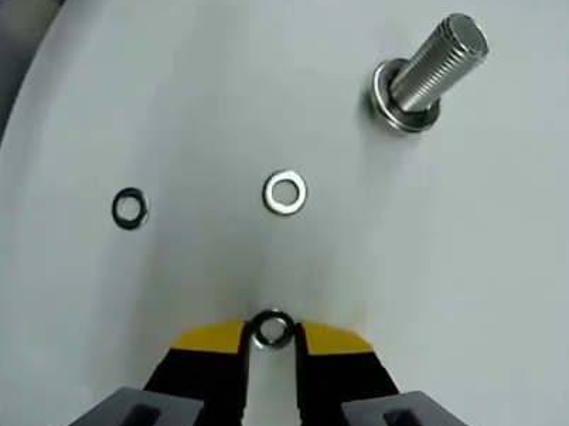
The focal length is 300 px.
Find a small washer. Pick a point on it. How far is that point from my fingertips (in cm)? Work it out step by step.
Where the fingertips would meet: at (268, 331), depth ≈ 12.5 cm
Small washer: at (285, 176), depth ≈ 12.9 cm
Ahead = object depth - fingertip depth = 12.9 - 12.5 = 0.4 cm
Right of the fingertips ≈ 0.7 cm
Down from the fingertips ≈ -6.9 cm
Straight-line distance = √(ahead² + right² + down²) = √(0.4² + 0.7² + (-6.9)²) = 6.9 cm
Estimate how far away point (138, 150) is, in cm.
13.2
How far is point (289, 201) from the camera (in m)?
0.128
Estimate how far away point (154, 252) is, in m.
0.126
